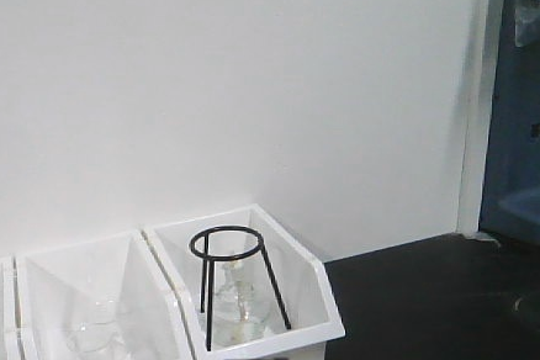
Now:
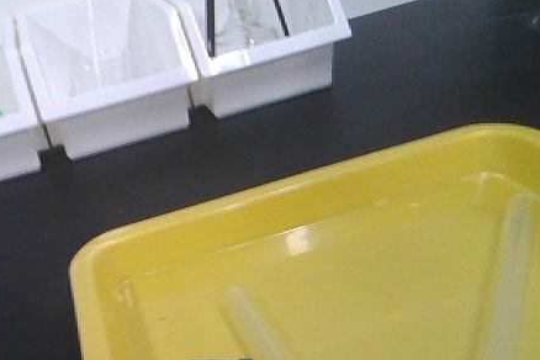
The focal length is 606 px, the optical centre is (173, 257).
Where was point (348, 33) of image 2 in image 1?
[341, 332]
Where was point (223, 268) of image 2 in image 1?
out of view
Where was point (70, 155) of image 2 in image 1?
out of view
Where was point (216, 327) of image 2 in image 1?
out of view
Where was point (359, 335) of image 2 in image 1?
out of view
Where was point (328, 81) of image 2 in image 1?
out of view
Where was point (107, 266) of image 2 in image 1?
out of view
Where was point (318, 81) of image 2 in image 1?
out of view
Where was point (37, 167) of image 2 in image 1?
out of view
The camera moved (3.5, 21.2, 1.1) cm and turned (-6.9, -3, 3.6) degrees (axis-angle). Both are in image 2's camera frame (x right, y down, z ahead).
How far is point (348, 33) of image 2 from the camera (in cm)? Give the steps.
In image 1: (341, 332)
Lens distortion: small
With the camera's turn undone = (341, 332) rotated by (6.9, 3, -3.6) degrees = (377, 248)
Parallax in y = 248 - 33 = 215 px
Pixels from centre = 248 - 257 = -9 px
Depth = (focal length · move down - pixels from centre · move ahead) / parallax = (606 · 21.2 - (-9) · 1.1) / 215 = (12847.2 - (-9.9)) / 215 = 12857.1 / 215 = 59.8 cm
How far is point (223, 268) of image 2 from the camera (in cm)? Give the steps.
In image 1: out of view, so can't triangulate
Estimated depth ≈ 41.5 cm
